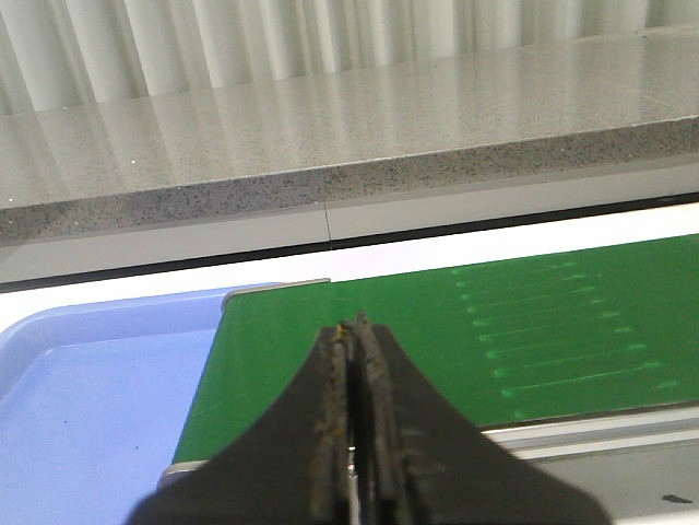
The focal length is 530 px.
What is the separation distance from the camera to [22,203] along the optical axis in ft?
1.825

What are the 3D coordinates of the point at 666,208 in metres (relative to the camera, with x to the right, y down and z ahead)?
(0.322, -0.030, 0.551)

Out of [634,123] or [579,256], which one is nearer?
[579,256]

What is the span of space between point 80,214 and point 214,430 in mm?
375

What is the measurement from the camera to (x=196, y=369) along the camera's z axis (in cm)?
41.8

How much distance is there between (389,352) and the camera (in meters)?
0.102

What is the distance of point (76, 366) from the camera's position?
1.453ft

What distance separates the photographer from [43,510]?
1.052 feet

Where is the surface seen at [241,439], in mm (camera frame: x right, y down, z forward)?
(-15, 28, 74)

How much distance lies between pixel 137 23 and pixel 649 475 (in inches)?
38.94

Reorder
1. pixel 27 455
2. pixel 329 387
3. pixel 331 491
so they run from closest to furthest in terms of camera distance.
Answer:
pixel 331 491 < pixel 329 387 < pixel 27 455

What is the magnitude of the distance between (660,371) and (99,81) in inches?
39.42

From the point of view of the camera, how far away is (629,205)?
0.581m

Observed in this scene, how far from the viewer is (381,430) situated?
7.8 centimetres

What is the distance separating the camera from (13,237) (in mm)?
566

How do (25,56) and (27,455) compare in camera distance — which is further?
(25,56)

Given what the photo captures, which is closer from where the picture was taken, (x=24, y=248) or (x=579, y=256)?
(x=579, y=256)

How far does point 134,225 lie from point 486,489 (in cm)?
56.1

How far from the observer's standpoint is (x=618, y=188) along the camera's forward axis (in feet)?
1.878

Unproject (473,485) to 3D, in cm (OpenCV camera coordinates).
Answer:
(1.4, 2.9, 6.3)

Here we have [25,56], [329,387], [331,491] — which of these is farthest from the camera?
[25,56]

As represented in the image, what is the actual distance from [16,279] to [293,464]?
2.079 ft

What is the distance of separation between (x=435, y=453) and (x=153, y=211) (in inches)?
21.14
